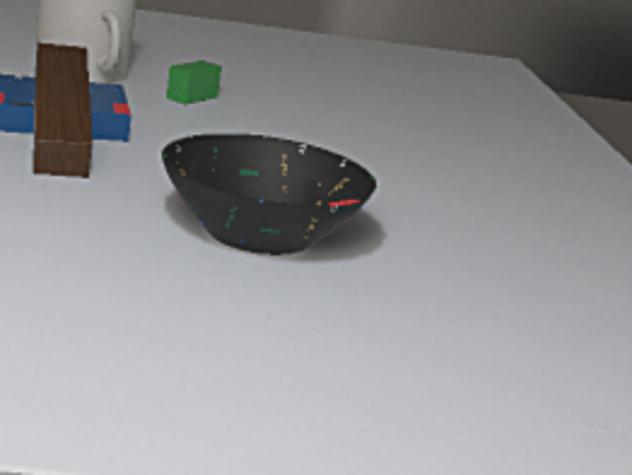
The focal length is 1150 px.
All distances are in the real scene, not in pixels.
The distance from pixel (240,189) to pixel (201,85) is 29.3cm.
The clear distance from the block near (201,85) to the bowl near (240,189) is 25.0cm.
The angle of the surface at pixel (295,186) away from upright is 40 degrees.
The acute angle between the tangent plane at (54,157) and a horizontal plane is 77 degrees.
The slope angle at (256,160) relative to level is 55 degrees.
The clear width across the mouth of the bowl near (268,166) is 14.1cm.
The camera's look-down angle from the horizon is 21 degrees.
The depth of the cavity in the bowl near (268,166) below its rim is 4.7cm.
